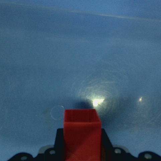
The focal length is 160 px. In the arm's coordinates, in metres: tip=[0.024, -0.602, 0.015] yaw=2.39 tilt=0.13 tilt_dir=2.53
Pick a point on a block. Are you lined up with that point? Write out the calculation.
Block: pixel (81, 132)
Where the gripper would land: (82, 136)
Error right in the picture ~ -0.006 m
Error up in the picture ~ 0.016 m
Picture right, in the arm's axes = (cos(yaw), sin(yaw)) = (cos(2.39), sin(2.39)) = (-0.731, 0.683)
Picture up, in the arm's axes = (-sin(yaw), cos(yaw)) = (-0.683, -0.731)
Move = error right * picture right + error up * picture up = -0.006 * (-0.731, 0.683) + 0.016 * (-0.683, -0.731) = (-0.007, -0.016) m
Target = tip + move = (0.024, -0.602) + (-0.007, -0.016) = (0.017, -0.618) m
Distance to move = sqrt((-0.007)**2 + (-0.016)**2) = 0.017 m
Lined up (within 0.02 m)? 0.017 < 0.02, so yes
